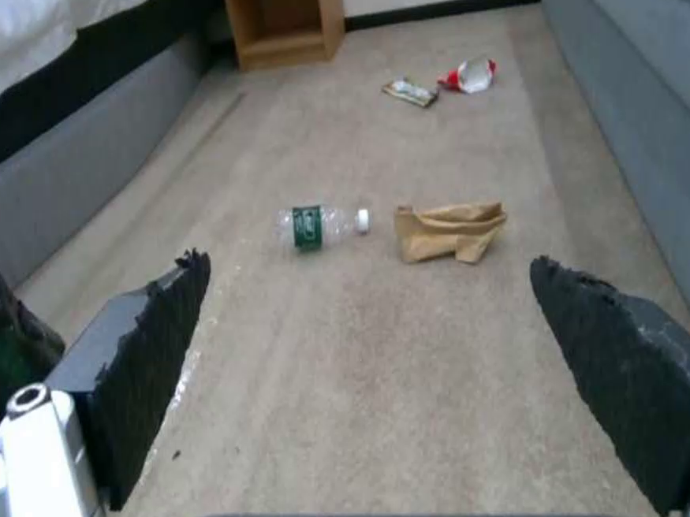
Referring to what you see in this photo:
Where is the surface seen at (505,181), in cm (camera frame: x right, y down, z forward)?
(33.5, -12.1, 81.5)

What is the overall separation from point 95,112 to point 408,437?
1016 millimetres

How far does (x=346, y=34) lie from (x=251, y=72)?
45.9cm

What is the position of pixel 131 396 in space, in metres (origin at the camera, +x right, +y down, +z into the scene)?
(-0.044, 0.021, 0.078)

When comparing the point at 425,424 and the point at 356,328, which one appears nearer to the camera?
the point at 425,424

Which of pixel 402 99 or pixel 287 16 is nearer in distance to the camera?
pixel 402 99

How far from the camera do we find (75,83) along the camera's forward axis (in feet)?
3.172

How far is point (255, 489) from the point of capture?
46.7 centimetres

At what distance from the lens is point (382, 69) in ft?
4.521

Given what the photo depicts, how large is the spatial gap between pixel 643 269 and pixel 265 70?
1419 mm

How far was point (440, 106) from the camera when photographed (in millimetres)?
1106

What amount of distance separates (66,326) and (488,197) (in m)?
0.859

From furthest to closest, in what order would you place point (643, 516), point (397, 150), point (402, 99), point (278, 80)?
1. point (278, 80)
2. point (402, 99)
3. point (397, 150)
4. point (643, 516)

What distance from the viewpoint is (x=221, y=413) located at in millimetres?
547

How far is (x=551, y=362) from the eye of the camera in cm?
52.4

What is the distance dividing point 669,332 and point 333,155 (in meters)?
0.965

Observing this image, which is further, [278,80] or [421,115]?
[278,80]

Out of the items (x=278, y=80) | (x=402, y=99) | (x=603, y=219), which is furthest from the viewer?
(x=278, y=80)

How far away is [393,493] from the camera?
442 millimetres

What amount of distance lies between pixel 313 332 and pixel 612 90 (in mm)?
704

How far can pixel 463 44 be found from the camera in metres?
1.420

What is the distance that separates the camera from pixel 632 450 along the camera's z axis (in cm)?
8.7

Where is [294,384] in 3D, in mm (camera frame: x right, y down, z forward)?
(-74, 139, 561)
